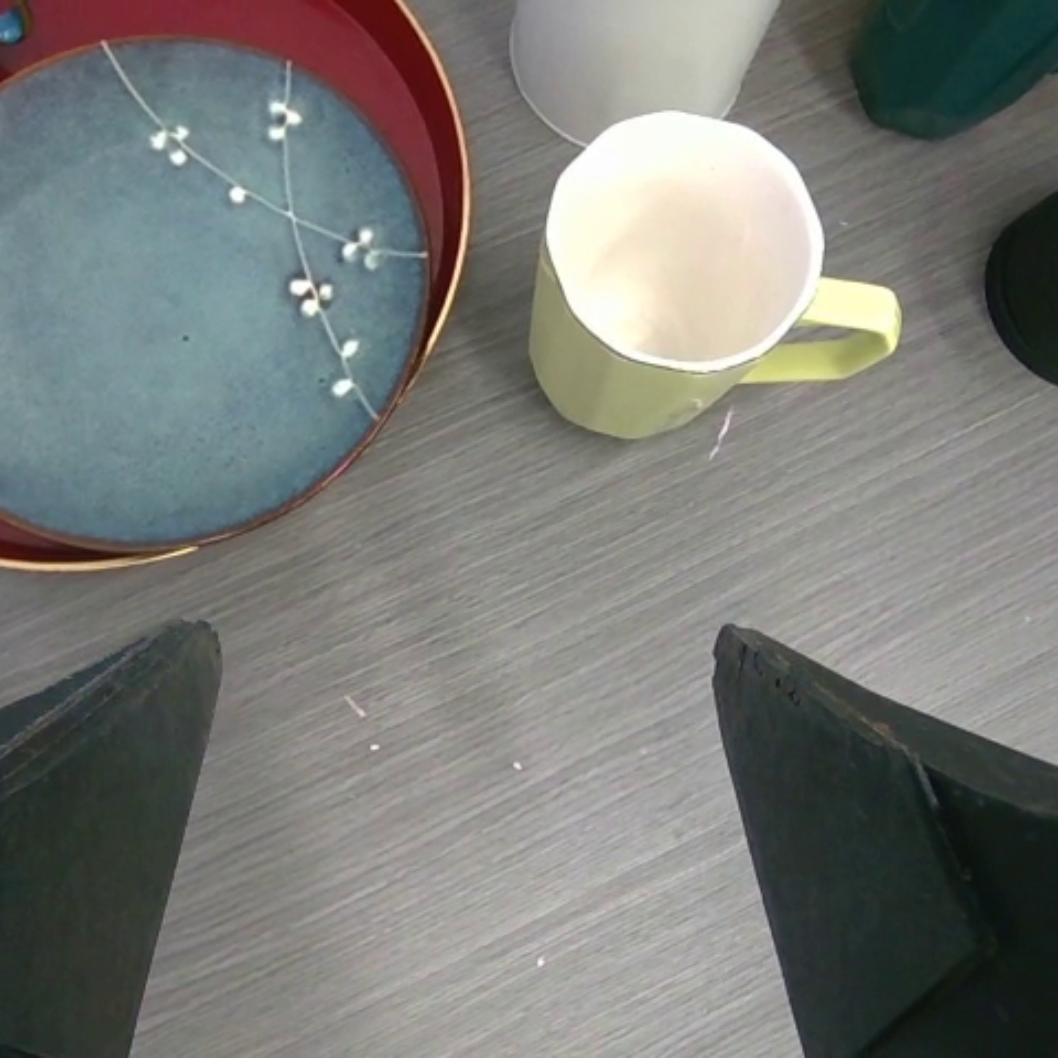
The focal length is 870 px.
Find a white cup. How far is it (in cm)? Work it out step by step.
Location: (596, 65)
Edge pixels: (514, 72), (746, 72)
Apparent size = 746 - 514 = 232 px
Actual size ≈ 9.6 cm
Depth = focal length * actual size / apparent size = 870 * 9.6 / 232 = 36.0 cm
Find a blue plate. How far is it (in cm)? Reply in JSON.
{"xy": [150, 285], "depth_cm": 34.4}
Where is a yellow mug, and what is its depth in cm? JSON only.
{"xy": [684, 232], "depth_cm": 27.8}
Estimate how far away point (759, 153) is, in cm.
25.8
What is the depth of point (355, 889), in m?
0.33
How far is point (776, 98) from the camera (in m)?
0.39
